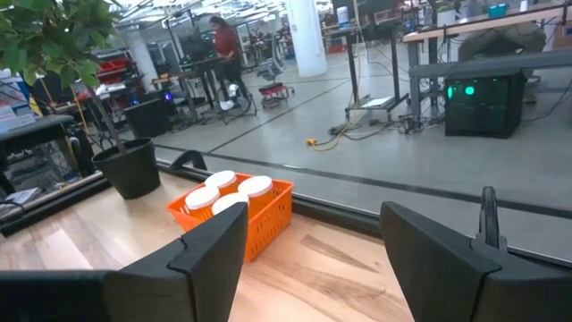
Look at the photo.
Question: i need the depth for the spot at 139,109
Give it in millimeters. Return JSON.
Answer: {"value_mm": 4590}

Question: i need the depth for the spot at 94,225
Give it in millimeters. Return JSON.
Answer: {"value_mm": 526}

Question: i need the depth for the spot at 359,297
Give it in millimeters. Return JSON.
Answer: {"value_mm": 274}

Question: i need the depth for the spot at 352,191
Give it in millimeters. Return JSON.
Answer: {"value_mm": 2000}

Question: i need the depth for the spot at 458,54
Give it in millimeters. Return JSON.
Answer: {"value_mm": 2754}

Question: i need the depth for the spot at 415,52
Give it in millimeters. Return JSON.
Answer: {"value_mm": 2613}

